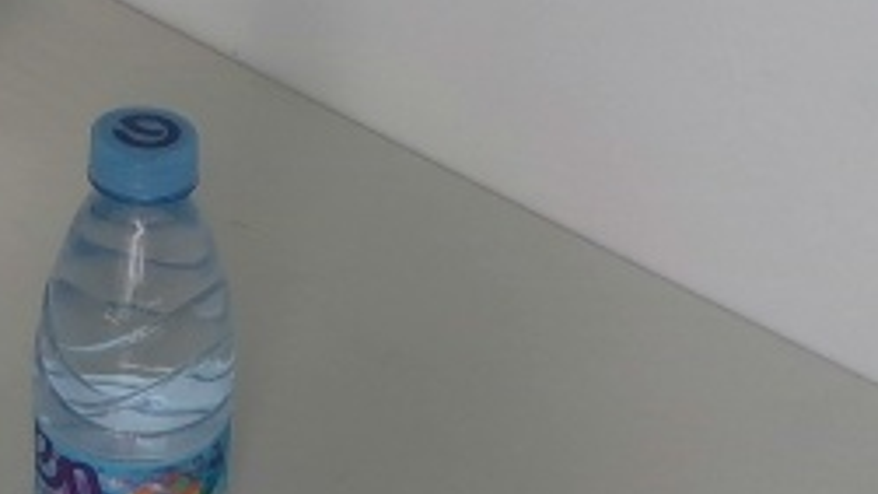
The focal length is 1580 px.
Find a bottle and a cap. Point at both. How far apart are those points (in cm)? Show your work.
Bottle: pixel (134, 334), depth ≈ 45.8 cm
Cap: pixel (141, 134), depth ≈ 43.9 cm
Difference in the image plane ≈ 5.5 cm
Depth difference = 45.8 − 43.9 = 1.9 cm
Distance = √(difference in the image plane² + depth difference²) = √(5.5² + 1.9²) = 5.8 cm
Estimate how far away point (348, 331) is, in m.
0.65
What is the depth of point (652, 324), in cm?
67.2
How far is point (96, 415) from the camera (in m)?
0.47
